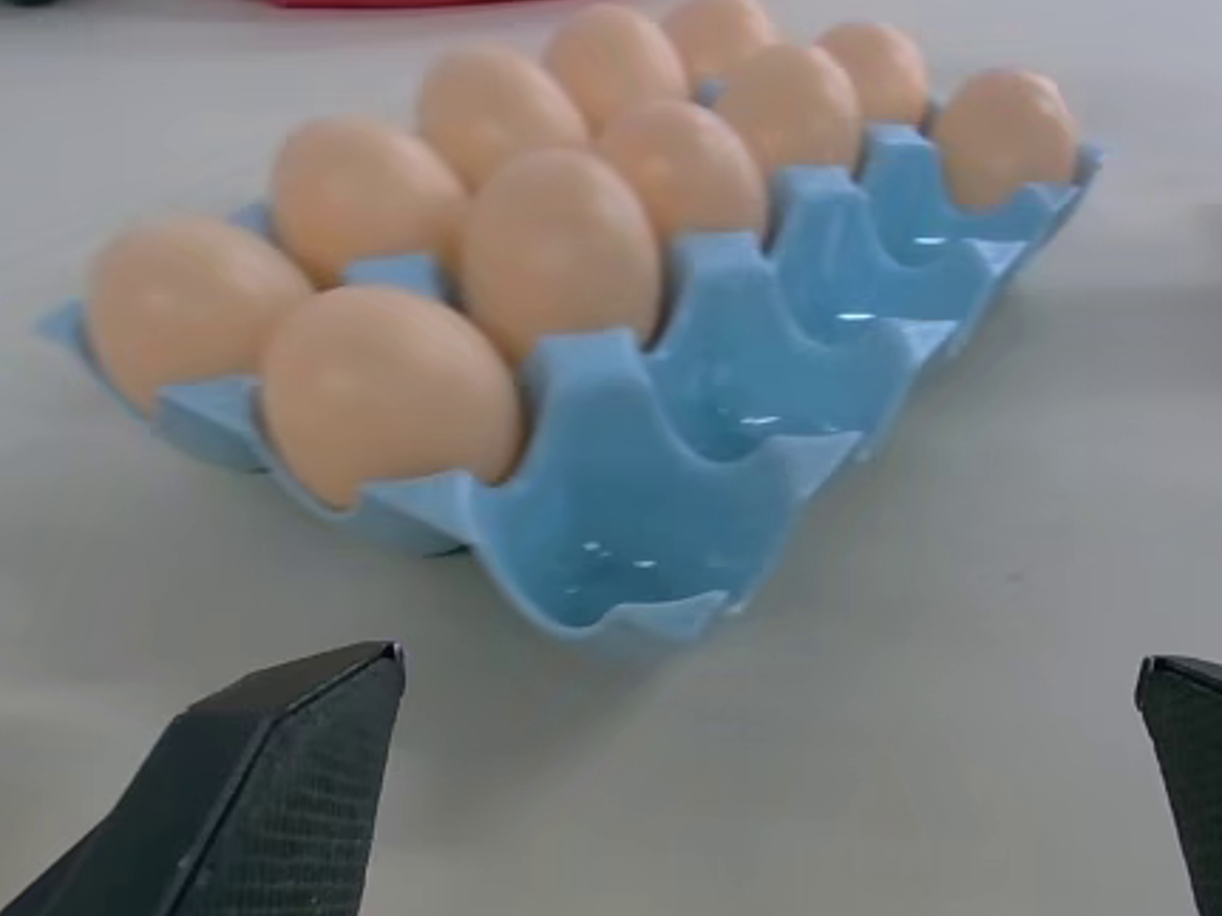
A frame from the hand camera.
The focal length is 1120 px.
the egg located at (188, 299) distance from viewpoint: 19.4 cm
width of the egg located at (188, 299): 3.8 cm
